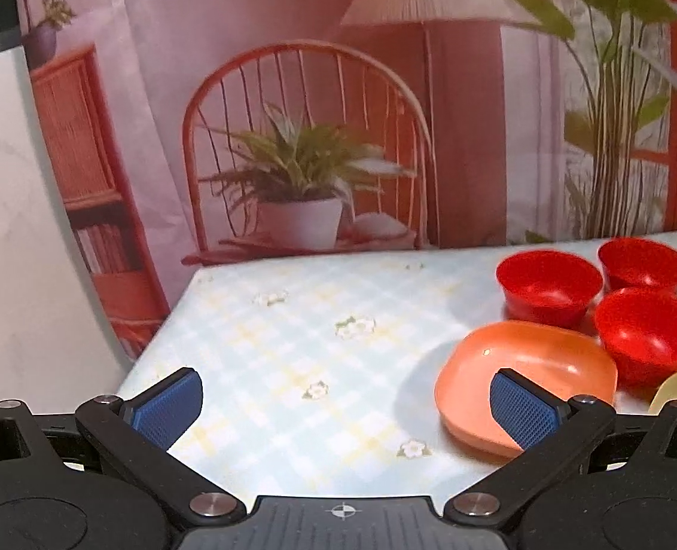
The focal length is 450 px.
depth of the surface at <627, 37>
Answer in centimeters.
about 49.3cm
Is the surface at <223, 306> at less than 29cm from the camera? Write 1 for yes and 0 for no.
0
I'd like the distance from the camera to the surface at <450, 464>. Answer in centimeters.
about 32.2cm
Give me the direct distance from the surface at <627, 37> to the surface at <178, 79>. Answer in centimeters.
about 71.4cm
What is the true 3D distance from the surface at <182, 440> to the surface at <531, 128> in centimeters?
about 62.0cm
